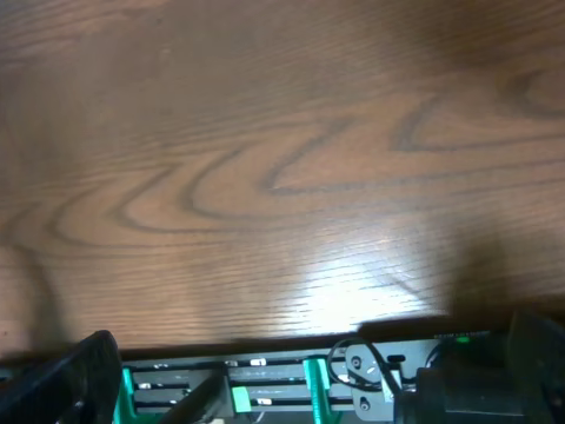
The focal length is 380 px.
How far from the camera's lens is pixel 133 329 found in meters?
0.464

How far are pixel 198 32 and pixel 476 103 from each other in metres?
0.290

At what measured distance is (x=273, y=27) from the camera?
38.1 cm

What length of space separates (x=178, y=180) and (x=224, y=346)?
189mm

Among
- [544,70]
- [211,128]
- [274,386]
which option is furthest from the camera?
[211,128]

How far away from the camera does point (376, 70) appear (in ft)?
1.135

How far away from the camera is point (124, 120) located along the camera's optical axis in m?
0.454

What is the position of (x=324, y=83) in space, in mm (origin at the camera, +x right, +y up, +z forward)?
(40, 124, 364)

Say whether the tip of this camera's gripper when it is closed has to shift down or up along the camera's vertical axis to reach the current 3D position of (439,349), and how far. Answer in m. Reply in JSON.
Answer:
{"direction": "down", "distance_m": 0.076}

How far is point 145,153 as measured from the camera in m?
0.445

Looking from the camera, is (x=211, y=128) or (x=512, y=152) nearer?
(x=512, y=152)

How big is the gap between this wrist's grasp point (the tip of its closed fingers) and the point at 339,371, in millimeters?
282

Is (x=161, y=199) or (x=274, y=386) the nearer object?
(x=274, y=386)

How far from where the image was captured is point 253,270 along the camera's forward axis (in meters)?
0.401

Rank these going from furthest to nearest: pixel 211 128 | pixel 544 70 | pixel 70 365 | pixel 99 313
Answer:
1. pixel 99 313
2. pixel 211 128
3. pixel 544 70
4. pixel 70 365

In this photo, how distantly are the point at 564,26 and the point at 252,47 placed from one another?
0.902 ft

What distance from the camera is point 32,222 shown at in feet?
1.690

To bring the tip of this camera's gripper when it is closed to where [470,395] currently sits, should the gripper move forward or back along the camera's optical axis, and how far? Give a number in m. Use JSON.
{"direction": "forward", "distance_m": 0.099}

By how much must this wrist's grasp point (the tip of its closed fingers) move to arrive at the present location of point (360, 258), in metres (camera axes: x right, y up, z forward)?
(0.070, -0.010, 0.264)

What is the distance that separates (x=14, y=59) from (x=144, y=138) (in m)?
0.233

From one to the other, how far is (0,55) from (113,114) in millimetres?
207

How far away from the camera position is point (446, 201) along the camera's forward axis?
329 mm

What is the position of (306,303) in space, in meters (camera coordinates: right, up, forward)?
(0.025, -0.091, 0.382)

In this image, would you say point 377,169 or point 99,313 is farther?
point 99,313

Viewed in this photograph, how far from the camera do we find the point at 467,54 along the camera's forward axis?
317mm

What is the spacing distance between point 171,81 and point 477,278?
370mm

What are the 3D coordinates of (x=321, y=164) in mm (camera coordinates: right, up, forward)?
(39, 46, 368)
